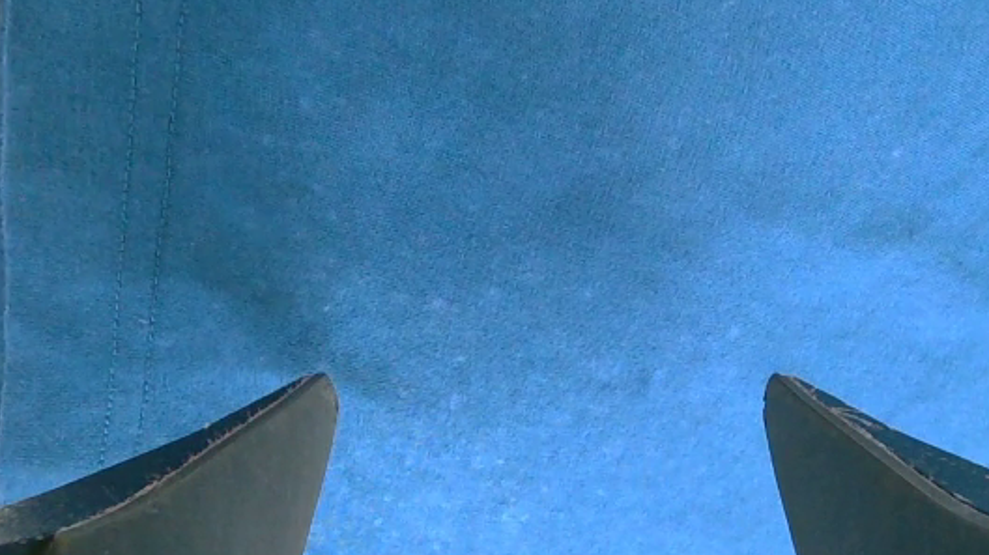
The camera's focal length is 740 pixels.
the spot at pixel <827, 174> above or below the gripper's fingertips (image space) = above
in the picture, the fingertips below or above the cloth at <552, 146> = below
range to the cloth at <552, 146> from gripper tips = 5.1 centimeters
